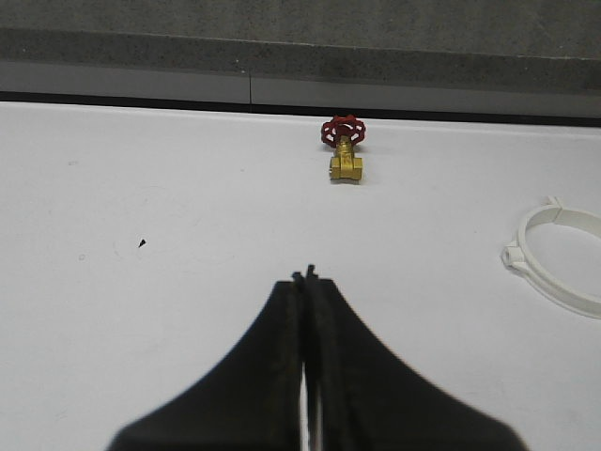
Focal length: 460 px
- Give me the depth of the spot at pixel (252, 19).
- Approx. 23.0 inches
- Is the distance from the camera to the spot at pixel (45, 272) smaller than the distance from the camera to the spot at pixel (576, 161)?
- Yes
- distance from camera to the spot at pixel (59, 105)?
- Approx. 23.2 inches
